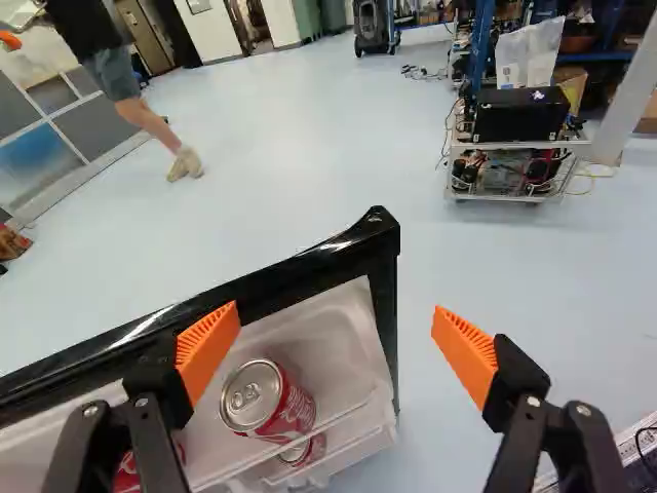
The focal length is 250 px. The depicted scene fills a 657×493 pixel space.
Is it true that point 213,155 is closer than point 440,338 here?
No

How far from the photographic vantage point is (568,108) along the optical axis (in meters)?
0.88

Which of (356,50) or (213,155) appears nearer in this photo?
(213,155)

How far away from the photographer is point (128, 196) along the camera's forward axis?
7.427 ft

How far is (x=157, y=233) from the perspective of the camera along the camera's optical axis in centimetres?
174.4

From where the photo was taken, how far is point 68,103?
2.52m

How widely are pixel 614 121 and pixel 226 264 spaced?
2209 millimetres

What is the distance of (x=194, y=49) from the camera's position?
6.11 m

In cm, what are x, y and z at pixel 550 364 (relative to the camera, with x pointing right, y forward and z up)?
(67.8, 77.2, -34.3)

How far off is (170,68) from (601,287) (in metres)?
9.36

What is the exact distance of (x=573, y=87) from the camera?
57.87 inches

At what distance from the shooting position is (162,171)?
2.50m

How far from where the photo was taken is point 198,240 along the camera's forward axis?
158.7 cm

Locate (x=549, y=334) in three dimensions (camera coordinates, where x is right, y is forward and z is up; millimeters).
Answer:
(723, 830, -266)

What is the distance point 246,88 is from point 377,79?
2.33 meters

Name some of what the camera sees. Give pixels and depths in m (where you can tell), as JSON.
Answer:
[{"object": "red can", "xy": [269, 397]}, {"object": "wheeled cart", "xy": [509, 168], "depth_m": 1.139}]

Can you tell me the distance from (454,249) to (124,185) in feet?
10.16

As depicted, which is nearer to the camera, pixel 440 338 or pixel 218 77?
pixel 440 338
